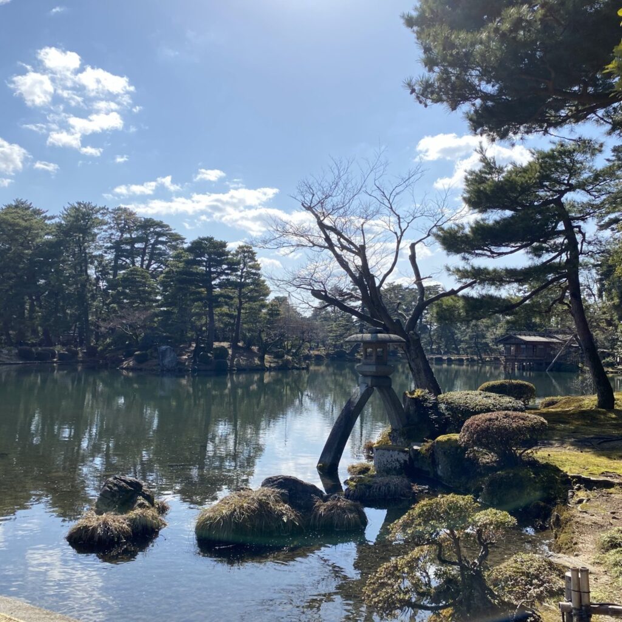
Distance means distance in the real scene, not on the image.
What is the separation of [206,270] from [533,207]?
88.2 ft

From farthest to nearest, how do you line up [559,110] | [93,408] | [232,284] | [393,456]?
[232,284] → [93,408] → [393,456] → [559,110]

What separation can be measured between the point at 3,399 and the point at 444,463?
52.8 ft

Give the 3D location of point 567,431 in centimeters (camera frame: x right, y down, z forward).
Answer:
(487, 229, 1033)

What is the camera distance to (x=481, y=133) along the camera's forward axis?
26.9 ft

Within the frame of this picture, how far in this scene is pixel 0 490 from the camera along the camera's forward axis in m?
8.14

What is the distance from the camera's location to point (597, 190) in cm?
1223

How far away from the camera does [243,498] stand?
655 cm

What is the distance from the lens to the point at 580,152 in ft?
38.4

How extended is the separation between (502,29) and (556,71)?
2.82 feet

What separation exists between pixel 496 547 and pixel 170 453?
7.36 m

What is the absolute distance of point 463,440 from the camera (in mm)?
7594

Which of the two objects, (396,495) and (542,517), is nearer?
(542,517)

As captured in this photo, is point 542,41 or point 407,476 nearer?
point 542,41

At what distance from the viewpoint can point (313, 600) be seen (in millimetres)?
4758

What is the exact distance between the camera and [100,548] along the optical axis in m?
6.00

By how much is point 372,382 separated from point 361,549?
3819mm

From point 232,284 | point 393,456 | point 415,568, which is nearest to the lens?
point 415,568

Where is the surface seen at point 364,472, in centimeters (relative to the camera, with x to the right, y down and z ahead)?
(94, 286, 966)

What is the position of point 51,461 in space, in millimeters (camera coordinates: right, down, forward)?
(-4808, 2795, 10078)

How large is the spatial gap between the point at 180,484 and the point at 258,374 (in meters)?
26.0

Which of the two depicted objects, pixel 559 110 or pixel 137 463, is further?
pixel 137 463

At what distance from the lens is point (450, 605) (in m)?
3.72
